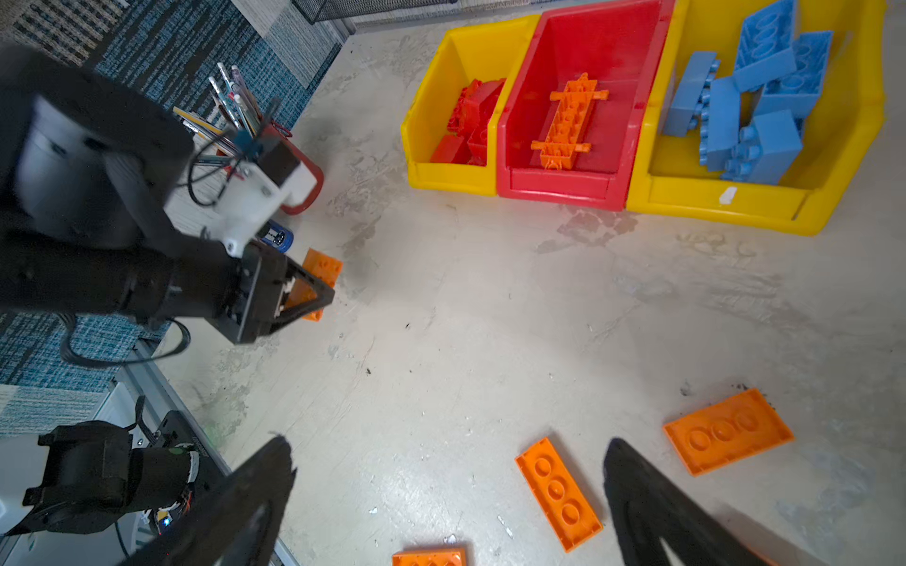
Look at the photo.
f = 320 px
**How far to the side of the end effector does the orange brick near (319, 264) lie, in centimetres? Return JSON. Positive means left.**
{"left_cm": 13.4}

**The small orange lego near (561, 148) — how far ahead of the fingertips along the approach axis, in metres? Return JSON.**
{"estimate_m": 0.298}

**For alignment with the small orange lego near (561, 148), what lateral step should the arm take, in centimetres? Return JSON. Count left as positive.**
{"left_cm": -11.8}

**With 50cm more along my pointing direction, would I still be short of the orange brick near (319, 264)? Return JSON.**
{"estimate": false}

